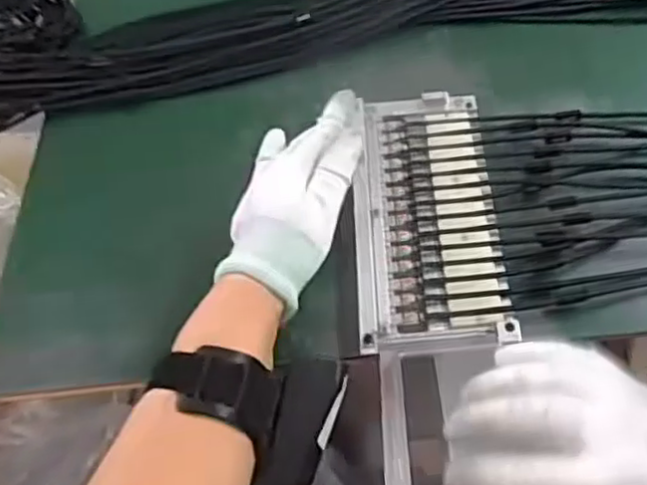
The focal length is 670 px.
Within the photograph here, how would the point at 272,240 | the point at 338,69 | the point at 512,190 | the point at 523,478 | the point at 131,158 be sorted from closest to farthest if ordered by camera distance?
the point at 523,478, the point at 272,240, the point at 512,190, the point at 338,69, the point at 131,158

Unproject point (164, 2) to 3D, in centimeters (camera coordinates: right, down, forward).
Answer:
(-14.8, -22.9, 63.4)

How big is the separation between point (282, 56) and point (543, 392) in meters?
0.359

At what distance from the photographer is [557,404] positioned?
0.308m

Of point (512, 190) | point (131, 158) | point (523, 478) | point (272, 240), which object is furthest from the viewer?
point (131, 158)

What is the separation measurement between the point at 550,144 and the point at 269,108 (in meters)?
0.224

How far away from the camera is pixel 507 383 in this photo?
0.327 m

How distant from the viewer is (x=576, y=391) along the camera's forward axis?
310mm

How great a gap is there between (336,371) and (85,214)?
28.6cm

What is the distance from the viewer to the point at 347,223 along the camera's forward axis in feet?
1.515

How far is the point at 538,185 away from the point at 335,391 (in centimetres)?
20.3

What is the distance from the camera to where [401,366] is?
1.320 feet

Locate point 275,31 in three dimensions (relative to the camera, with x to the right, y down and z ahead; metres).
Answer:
(-0.040, -0.181, 0.561)

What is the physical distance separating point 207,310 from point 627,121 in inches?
13.03

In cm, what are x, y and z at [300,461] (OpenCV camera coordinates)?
(-1.0, 11.6, 38.0)

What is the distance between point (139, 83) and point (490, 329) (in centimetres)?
33.7

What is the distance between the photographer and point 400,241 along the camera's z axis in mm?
457

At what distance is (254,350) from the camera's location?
392mm

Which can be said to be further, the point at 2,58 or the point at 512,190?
the point at 2,58

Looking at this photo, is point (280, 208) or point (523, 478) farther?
point (280, 208)

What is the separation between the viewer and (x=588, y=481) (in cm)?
28.6

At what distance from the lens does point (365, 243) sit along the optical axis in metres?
0.452

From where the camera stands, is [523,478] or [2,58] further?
[2,58]
